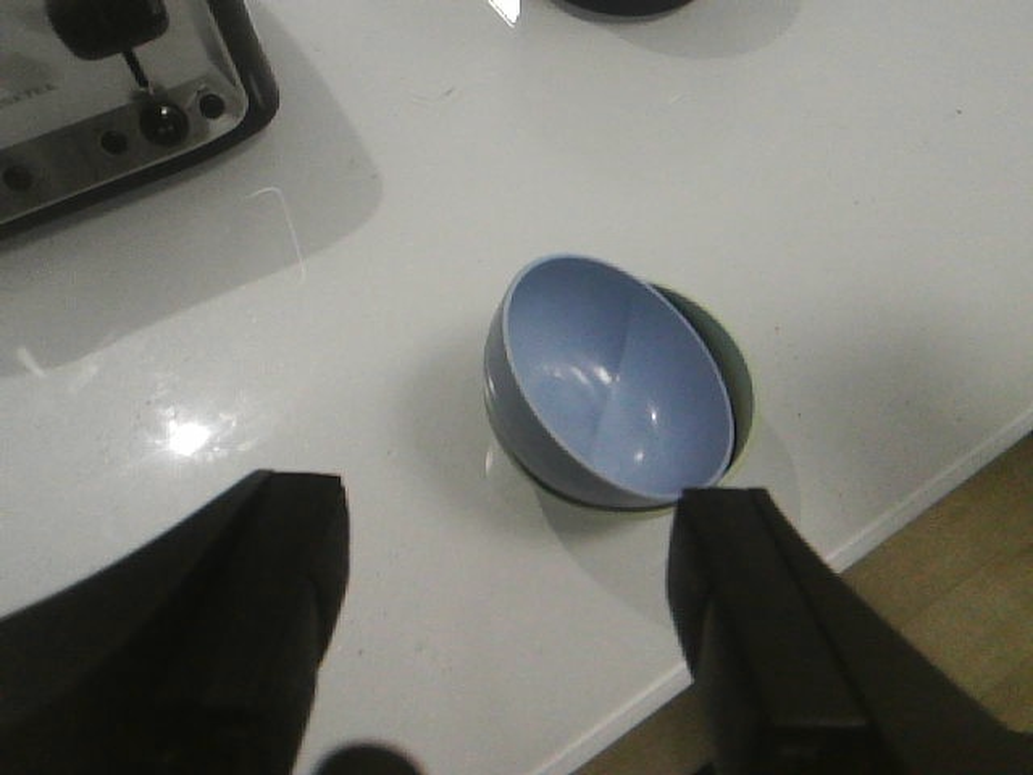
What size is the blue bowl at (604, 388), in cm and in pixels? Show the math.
Real size ≈ 13.2 cm
Edges: (489, 331), (730, 452)
Size in the image = √((730 - 489)² + (452 - 331)²) = 270 px
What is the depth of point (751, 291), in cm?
48.9
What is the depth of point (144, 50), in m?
0.45
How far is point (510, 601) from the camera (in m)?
0.39
